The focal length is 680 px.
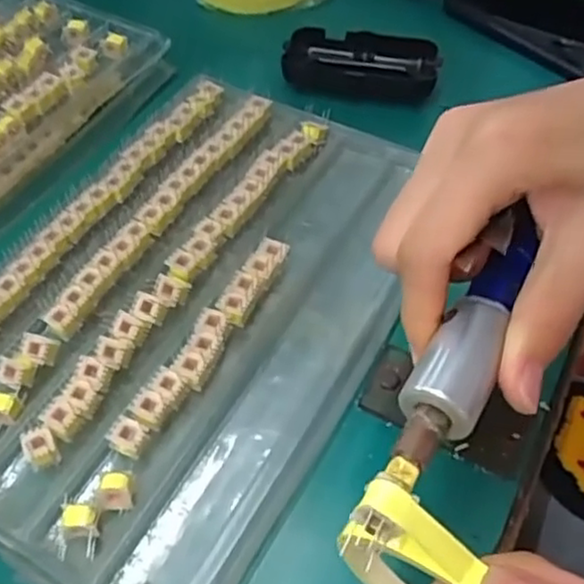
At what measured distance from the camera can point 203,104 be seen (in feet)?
1.521

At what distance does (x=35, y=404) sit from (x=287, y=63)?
297 mm

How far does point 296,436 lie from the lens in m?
0.340

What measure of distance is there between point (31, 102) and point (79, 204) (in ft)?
0.268

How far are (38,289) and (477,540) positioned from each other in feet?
0.863

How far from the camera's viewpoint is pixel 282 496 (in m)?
0.323

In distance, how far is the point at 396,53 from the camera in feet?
1.672

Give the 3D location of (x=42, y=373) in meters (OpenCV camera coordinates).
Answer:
(-0.131, 0.043, 0.351)

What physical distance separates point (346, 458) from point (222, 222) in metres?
0.151

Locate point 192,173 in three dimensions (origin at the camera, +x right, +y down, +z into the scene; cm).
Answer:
(-6.2, -7.4, 42.1)

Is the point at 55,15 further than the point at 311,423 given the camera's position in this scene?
Yes

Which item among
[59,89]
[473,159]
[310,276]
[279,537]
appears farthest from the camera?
[59,89]

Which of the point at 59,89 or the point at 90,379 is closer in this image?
the point at 90,379

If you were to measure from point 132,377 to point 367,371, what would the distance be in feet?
0.404

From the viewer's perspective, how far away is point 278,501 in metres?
0.322

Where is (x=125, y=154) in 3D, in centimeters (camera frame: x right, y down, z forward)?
(-10.6, -8.7, 42.7)

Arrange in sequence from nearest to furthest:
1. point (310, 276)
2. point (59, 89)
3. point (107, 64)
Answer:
point (310, 276) < point (59, 89) < point (107, 64)

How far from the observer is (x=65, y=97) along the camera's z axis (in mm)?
450

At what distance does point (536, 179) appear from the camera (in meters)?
0.228

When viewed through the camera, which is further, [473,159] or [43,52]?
[43,52]

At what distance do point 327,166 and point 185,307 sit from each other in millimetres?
143

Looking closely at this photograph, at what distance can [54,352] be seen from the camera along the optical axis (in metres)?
0.352

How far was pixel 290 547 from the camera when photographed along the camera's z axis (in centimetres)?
31.3
